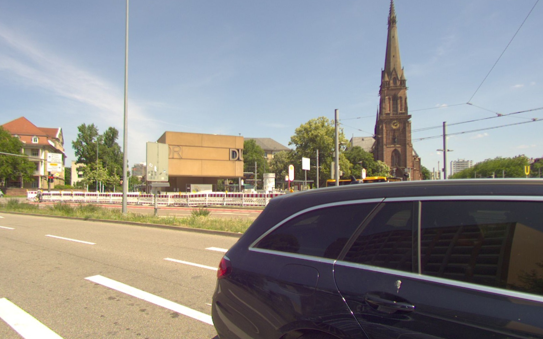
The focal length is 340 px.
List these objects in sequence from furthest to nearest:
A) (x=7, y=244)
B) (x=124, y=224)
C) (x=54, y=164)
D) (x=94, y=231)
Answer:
(x=54, y=164) → (x=124, y=224) → (x=94, y=231) → (x=7, y=244)

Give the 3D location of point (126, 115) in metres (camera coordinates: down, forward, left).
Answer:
(-2.48, 15.76, 6.91)

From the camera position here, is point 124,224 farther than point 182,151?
No

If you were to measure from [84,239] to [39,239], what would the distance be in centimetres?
136

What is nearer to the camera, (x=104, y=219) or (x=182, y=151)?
(x=104, y=219)

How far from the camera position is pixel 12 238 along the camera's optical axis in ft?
31.6

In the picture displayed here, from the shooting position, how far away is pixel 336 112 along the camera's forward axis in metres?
25.8

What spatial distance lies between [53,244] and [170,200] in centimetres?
2289

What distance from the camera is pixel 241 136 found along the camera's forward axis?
40.7 m

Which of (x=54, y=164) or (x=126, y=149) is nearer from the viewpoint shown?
(x=126, y=149)

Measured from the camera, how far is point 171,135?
36974 mm

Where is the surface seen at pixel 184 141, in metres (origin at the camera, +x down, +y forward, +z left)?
(-3.00, 37.61, 9.85)

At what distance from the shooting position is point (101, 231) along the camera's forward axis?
1102 cm

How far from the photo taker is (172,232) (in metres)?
10.8

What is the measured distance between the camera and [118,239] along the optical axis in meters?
9.39

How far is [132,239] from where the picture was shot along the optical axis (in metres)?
9.52

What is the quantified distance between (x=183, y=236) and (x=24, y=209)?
1776cm

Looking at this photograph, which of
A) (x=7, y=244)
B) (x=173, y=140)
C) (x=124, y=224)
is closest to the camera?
(x=7, y=244)

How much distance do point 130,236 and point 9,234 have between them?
14.5 ft

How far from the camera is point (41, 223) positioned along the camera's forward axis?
563 inches

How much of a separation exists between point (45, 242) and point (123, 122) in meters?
7.99

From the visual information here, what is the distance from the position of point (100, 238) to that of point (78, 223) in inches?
226

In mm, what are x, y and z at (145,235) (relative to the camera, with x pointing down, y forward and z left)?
(1928, 10041, 3834)
